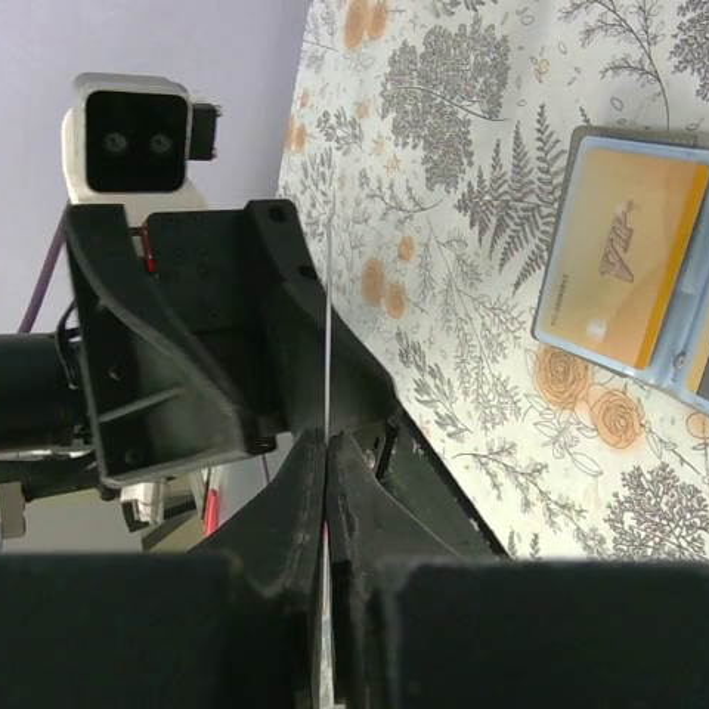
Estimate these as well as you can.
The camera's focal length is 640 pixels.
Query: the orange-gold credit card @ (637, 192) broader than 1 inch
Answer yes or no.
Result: Yes
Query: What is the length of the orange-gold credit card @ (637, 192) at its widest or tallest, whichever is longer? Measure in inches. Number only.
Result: 3.4
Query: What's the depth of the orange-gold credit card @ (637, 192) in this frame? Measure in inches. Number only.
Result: 10.3
